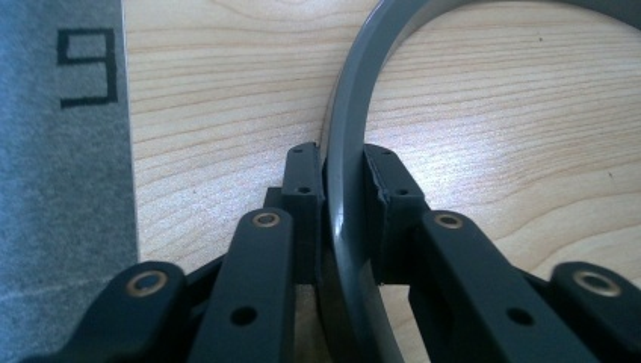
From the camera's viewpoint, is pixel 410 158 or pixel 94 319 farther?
pixel 410 158

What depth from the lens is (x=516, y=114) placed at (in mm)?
140

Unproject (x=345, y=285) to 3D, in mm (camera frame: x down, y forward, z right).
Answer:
(24, 77, 6)

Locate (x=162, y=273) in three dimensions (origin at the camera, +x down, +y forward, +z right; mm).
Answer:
(17, 61, -29)

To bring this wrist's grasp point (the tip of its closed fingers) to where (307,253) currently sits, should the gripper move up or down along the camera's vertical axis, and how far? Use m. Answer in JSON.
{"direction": "down", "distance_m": 0.022}

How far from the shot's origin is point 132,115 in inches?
4.33

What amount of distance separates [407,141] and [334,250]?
0.064 metres

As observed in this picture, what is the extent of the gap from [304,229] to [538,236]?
0.098 m

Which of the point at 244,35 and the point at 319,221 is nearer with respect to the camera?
the point at 319,221

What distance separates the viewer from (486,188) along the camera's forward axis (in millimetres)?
126

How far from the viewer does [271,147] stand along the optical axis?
0.116 meters

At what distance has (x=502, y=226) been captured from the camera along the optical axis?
0.401 feet

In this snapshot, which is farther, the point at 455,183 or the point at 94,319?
the point at 455,183

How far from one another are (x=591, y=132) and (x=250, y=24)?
0.508 ft

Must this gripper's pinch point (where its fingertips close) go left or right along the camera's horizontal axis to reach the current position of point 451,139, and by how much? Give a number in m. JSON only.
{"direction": "right", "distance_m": 0.047}

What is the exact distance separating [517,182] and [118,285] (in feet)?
0.446

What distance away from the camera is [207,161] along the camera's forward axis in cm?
11.0

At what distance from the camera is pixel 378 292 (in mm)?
81

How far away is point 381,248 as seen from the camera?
0.079 metres

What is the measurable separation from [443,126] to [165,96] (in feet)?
0.345

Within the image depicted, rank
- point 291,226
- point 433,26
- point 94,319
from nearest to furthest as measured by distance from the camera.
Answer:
1. point 94,319
2. point 291,226
3. point 433,26

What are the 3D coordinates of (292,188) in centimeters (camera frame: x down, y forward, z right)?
(0.2, 7.9, -0.7)

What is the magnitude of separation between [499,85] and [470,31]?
3.0 centimetres

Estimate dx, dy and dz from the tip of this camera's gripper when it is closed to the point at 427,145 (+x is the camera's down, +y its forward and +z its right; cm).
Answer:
(-0.9, 1.9, 3.7)

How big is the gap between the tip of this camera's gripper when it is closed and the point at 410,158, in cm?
3.4

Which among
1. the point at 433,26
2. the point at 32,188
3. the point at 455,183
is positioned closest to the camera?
the point at 455,183

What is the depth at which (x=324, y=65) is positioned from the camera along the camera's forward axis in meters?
0.130
